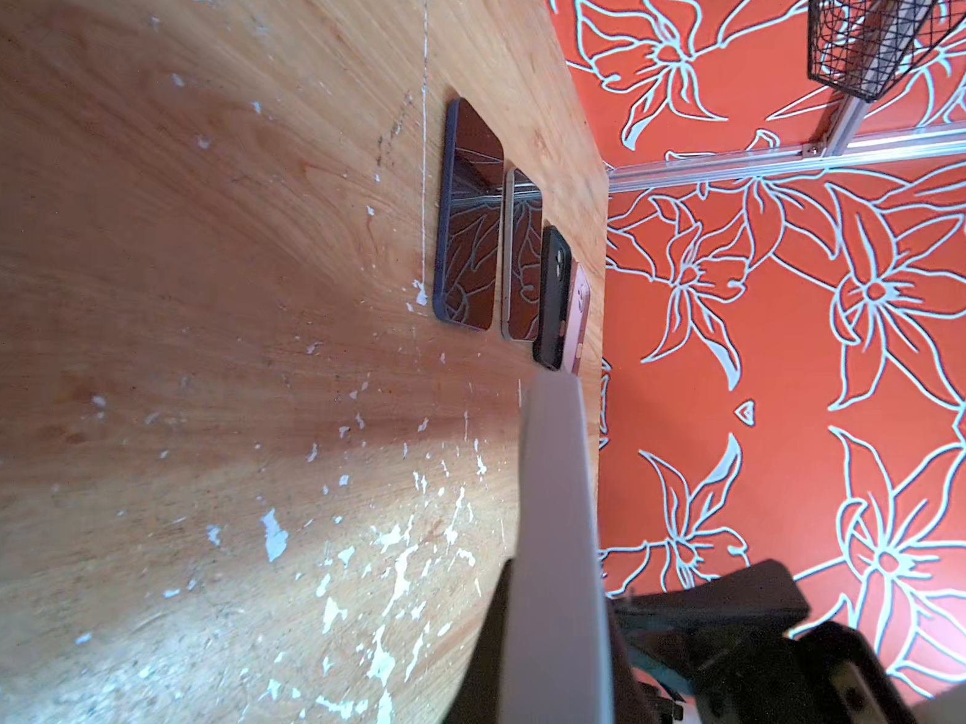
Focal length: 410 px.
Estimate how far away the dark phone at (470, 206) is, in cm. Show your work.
True span ~ 14.6 cm
Opposite edges: (462, 324), (478, 113)
Span in pixels = sqrt((478 - 462)**2 + (324 - 113)**2) = 212 px
Distance = focal length * true span / span in pixels = 410 * 14.6 / 212 = 28.2 cm
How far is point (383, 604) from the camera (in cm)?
22.8
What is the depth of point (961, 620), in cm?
60.7
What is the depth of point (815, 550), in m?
0.681
